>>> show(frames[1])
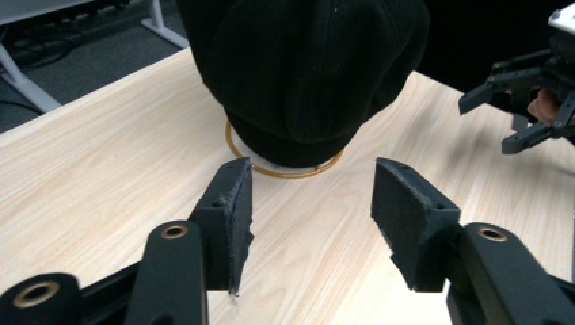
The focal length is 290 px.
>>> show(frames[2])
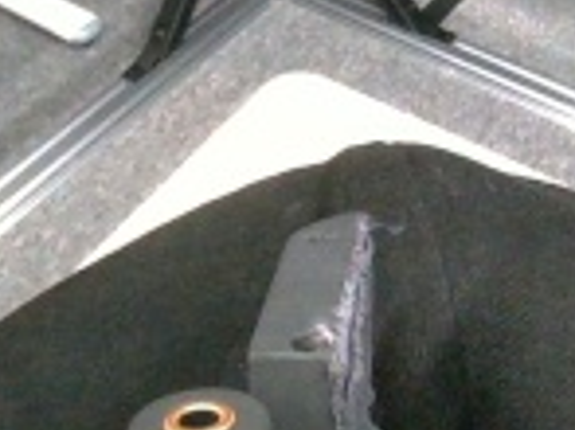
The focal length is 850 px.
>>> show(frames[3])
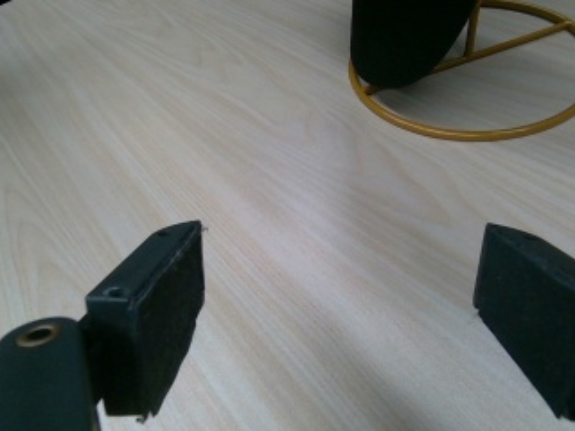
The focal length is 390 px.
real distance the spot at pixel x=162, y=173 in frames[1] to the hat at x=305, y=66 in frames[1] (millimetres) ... 214
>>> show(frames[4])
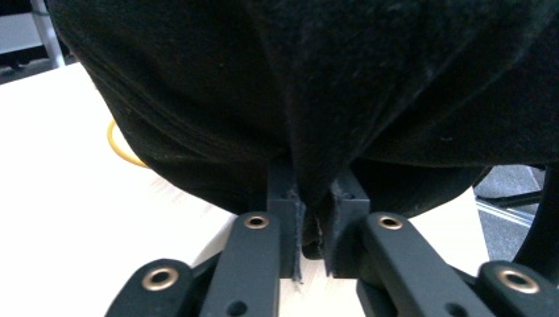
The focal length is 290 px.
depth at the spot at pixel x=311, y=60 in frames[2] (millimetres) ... 1529
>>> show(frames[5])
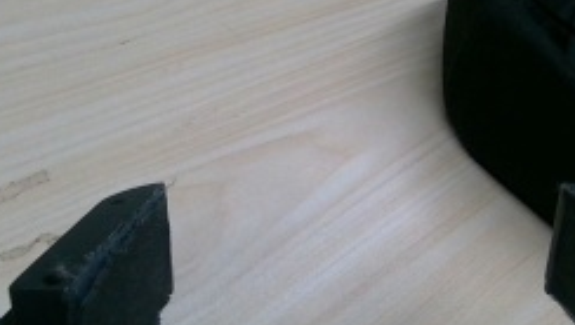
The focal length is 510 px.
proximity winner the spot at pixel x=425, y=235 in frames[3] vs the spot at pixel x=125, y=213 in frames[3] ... spot at pixel x=425, y=235 in frames[3]
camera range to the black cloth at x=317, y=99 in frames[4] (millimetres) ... 60
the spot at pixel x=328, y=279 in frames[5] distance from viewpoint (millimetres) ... 171
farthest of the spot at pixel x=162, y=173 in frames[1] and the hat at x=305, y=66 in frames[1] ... spot at pixel x=162, y=173 in frames[1]
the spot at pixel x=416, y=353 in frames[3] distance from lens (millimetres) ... 155
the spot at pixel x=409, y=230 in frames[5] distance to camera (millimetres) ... 187
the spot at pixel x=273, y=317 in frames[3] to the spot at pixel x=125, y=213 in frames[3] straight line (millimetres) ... 117
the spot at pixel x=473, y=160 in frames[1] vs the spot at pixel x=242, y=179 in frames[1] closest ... spot at pixel x=242, y=179 in frames[1]
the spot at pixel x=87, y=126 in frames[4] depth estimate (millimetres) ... 332
